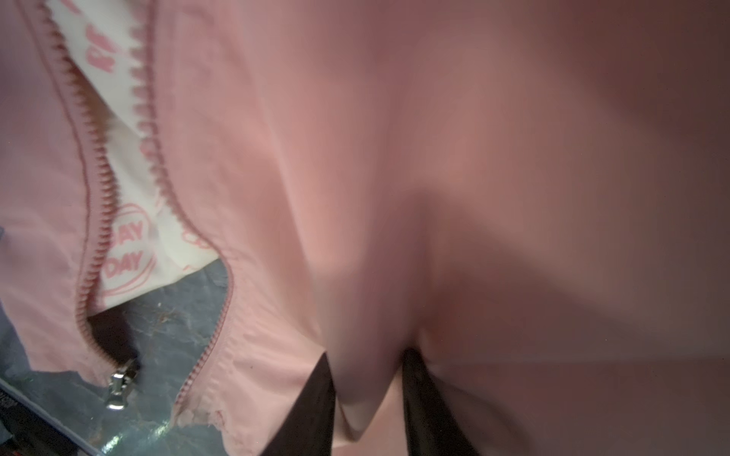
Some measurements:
Left or right of the gripper: the small silver zip slider located at (121, 385)?

left

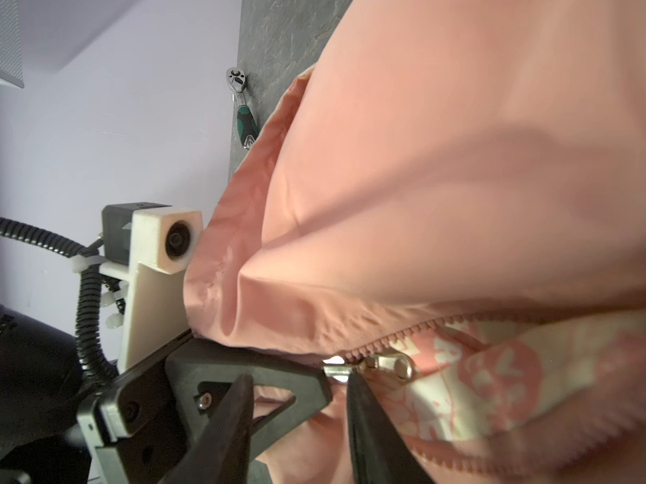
Left or right of the gripper: the small silver zip slider located at (389, 364)?

right

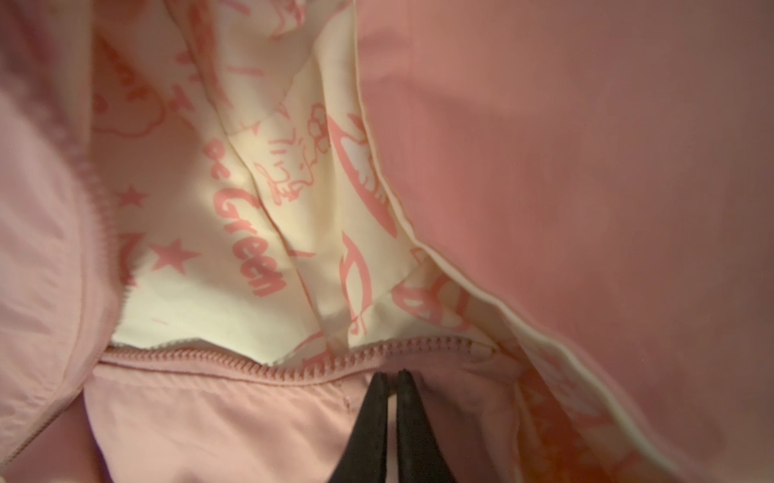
Left or right of the gripper: the zipper teeth located at (292, 373)?

left

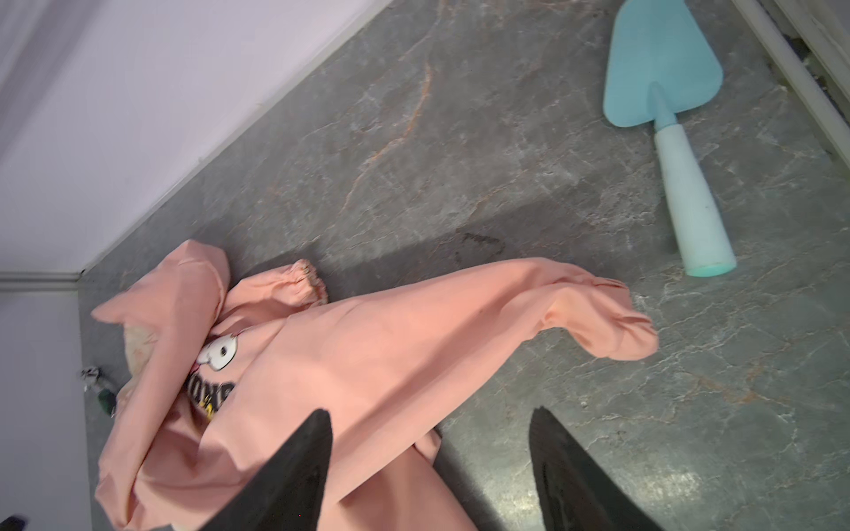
Left or right of the gripper: the sleeve cuff located at (611, 326)?

right

